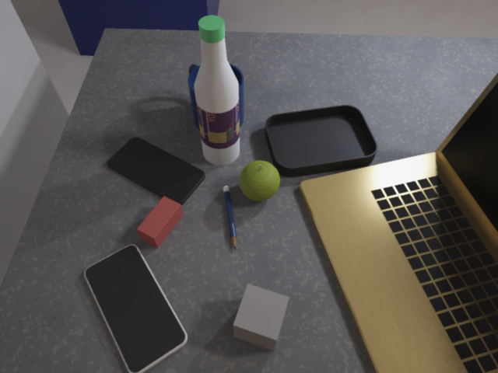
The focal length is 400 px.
**Between the tray and the bottle, which is nearer the lens? Answer in a sentence.**
The bottle is closer.

**For my lab report, what is the width of the bottle? Tell me briefly.**
Roughly 57 mm.

**How far is the tray at <319, 141> from the phone at <135, 309>? Tell me briefly.**
Approximately 384 mm.

